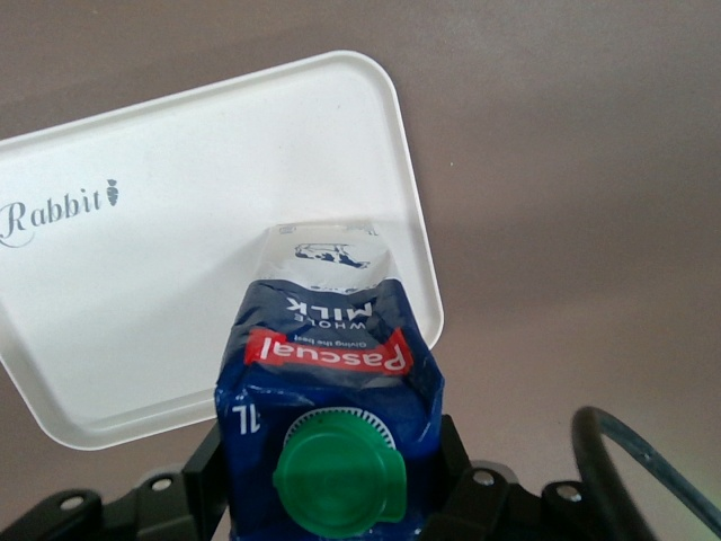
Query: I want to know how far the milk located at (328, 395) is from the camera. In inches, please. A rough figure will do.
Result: 5 inches
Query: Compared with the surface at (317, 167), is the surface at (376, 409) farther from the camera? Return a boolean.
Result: False
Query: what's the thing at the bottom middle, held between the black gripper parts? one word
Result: carton
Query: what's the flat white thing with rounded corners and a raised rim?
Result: it's a white tray.
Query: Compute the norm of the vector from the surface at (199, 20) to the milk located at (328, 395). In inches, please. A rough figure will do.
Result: 10 inches
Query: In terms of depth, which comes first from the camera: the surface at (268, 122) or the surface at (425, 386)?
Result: The surface at (425, 386)
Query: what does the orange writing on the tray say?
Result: the writing is grey, it says rabbit
